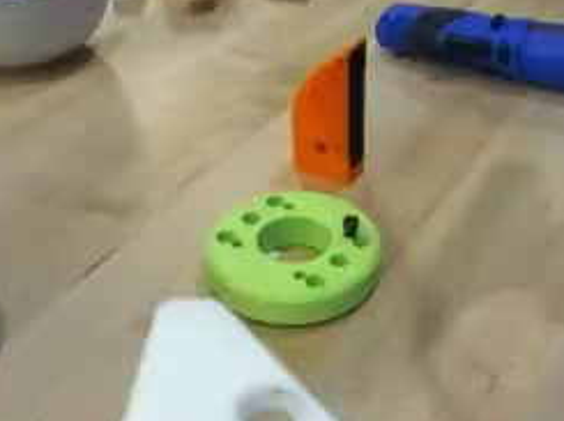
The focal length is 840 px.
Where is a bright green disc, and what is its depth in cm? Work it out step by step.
Pixel: (295, 242)
Endpoints: (206, 258), (380, 258)
Size in the image = 380 - 206 = 174 px
Physical size ≈ 8.6 cm
Depth = focal length * physical size / size in the image = 840 * 8.6 / 174 = 41.5 cm
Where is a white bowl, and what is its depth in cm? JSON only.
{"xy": [14, 28], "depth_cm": 55.9}
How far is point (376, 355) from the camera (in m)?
0.387
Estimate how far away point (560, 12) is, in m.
0.709
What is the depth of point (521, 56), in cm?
58.1
